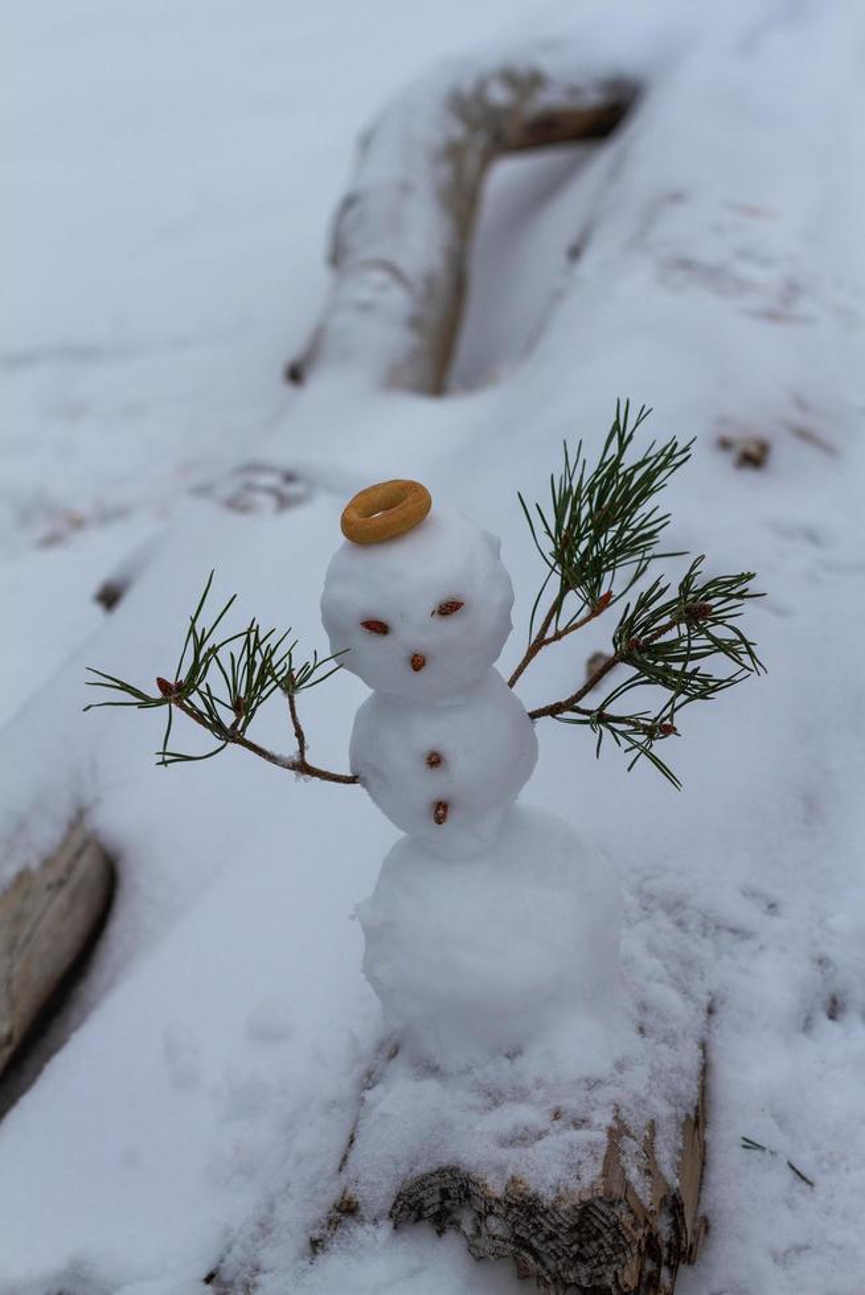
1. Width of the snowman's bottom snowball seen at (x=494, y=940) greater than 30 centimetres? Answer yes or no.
No.
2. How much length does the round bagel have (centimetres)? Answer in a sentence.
I'd put the round bagel at 4.2 centimetres.
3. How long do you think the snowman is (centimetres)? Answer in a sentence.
I'd put the snowman at 28.4 centimetres.
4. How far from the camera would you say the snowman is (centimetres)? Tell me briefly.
Close to 83.3 centimetres.
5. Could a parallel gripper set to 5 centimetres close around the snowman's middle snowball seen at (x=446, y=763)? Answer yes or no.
No.
